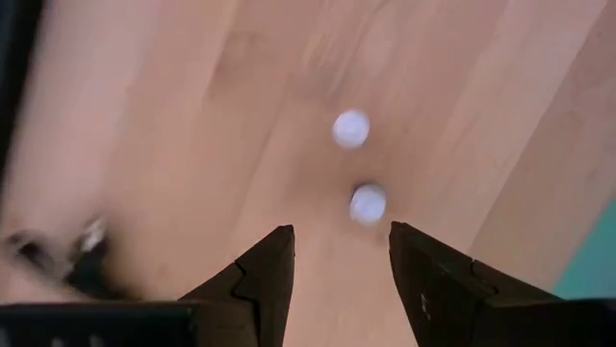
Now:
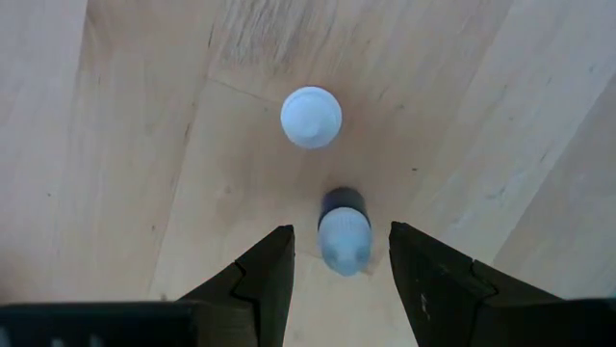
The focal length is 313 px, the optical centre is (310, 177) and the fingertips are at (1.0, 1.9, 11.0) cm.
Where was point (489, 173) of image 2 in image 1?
[466, 175]
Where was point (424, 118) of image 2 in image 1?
[422, 137]
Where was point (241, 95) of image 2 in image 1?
[305, 117]
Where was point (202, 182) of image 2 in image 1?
[273, 174]
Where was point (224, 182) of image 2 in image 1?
[288, 174]
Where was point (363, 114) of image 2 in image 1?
[382, 132]
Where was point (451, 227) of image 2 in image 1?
[442, 213]
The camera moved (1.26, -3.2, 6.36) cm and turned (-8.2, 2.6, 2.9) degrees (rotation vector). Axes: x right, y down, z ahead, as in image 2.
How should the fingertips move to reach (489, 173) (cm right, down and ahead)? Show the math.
In image 1: (466, 175)
Lens distortion: small
With the camera's turn undone = (466, 175) rotated by (8.2, -2.6, -2.9) degrees = (449, 123)
Shift in y = 123 - 173 = -50 px
Pixels from centre = 123 - 177 = -54 px
Depth = (focal length * move down - pixels from centre * move ahead) / shift = (313 * (-3.2) - (-54) * 6.36) / (-50) = (-1001.6 - (-343.44)) / (-50) = -658.16 / (-50) = 13.2 cm
Right of the camera = (x - centre x) * depth / focal length = (489 - 310) * 13.2 / 313 = 7.5 cm
Down from the camera = (y - centre y) * depth / focal length = (173 - 177) * 13.2 / 313 = -0.2 cm
Offset = (right, down, depth) - fingertips = (7.5, -0.2, 13.2) - (1.0, 1.9, 11.0) = (6.5, -2.1, 2.2) cm
Between the fingers? no
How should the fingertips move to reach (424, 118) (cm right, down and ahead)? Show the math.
In image 1: (422, 137)
Lens distortion: small
With the camera's turn undone = (422, 137) rotated by (8.2, -2.6, -2.9) degrees = (406, 86)
Shift in y = 86 - 118 = -32 px
Pixels from centre = 86 - 177 = -91 px
Depth = (focal length * move down - pixels from centre * move ahead) / shift = (313 * (-3.2) - (-91) * 6.36) / (-32) = (-1001.6 - (-578.76)) / (-32) = -422.84 / (-32) = 13.2 cm
Right of the camera = (x - centre x) * depth / focal length = (424 - 310) * 13.2 / 313 = 4.8 cm
Down from the camera = (y - centre y) * depth / focal length = (118 - 177) * 13.2 / 313 = -2.5 cm
Offset = (right, down, depth) - fingertips = (4.8, -2.5, 13.2) - (1.0, 1.9, 11.0) = (3.8, -4.4, 2.2) cm
Between the fingers? no
